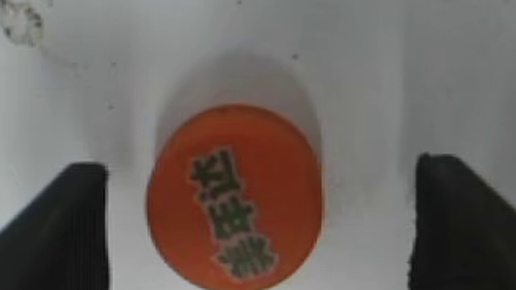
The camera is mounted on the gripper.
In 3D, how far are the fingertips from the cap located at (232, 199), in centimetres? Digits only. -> 0.9
